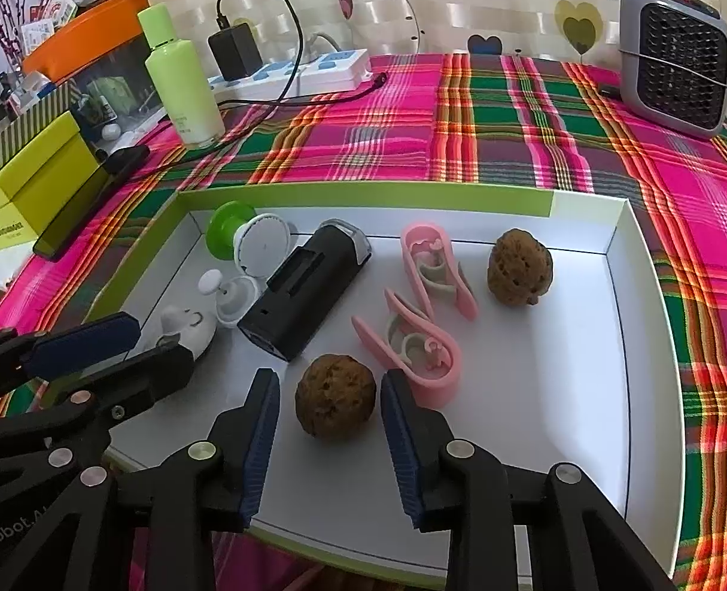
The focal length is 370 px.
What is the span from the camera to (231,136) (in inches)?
12.38

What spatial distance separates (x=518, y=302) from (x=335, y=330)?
77 millimetres

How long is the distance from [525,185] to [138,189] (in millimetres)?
319

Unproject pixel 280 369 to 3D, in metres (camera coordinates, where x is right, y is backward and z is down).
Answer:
(-0.034, -0.149, 0.031)

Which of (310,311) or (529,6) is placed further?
(529,6)

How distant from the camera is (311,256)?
15.6cm

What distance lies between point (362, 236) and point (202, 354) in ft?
0.30

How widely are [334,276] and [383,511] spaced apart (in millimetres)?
95

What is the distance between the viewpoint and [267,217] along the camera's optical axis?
16.5 centimetres

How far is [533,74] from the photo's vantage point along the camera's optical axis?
0.31 metres

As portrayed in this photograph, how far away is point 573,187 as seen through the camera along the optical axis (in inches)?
7.42

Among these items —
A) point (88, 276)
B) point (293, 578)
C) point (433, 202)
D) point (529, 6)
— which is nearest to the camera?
point (293, 578)

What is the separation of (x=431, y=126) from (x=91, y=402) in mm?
267

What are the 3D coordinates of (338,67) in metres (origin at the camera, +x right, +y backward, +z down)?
(-0.020, -0.315, -0.225)

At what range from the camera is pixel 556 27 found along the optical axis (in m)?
0.33

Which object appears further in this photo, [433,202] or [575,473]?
[433,202]

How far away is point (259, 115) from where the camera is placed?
327mm

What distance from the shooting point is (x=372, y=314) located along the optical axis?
6.20 inches

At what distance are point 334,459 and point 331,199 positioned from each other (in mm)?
116

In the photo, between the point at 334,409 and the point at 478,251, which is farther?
the point at 478,251

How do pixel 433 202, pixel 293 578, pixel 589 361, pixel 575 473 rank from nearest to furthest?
pixel 575 473
pixel 293 578
pixel 589 361
pixel 433 202

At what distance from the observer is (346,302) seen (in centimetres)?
16.3

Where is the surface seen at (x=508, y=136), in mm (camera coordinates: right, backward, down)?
(105, -231, -111)
